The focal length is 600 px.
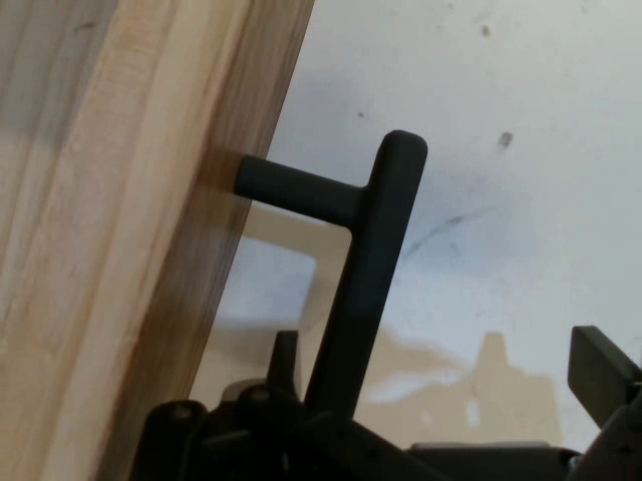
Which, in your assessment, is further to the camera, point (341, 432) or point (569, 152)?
point (569, 152)

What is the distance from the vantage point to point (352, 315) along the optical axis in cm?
16.4

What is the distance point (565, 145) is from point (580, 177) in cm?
1.5

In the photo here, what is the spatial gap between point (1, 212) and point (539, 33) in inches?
9.58

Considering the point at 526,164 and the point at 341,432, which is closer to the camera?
the point at 341,432

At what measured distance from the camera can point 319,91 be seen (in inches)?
10.44

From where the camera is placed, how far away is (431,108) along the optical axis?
26.3 centimetres

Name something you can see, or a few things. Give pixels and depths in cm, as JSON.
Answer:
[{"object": "handle bar", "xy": [366, 291], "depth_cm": 16.5}]

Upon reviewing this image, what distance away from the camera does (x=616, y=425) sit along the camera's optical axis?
4.31 inches

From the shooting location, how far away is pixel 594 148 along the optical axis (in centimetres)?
26.1

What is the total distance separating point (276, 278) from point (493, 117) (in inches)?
4.56

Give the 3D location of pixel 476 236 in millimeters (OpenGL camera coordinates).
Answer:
(65, 1, -255)

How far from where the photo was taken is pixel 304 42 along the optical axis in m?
0.268

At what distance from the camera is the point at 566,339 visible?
0.249m

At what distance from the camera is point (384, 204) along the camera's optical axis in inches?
6.55

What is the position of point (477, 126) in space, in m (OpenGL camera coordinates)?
(0.067, 0.049, -0.262)

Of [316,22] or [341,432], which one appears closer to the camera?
[341,432]

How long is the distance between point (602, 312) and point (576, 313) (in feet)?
0.035
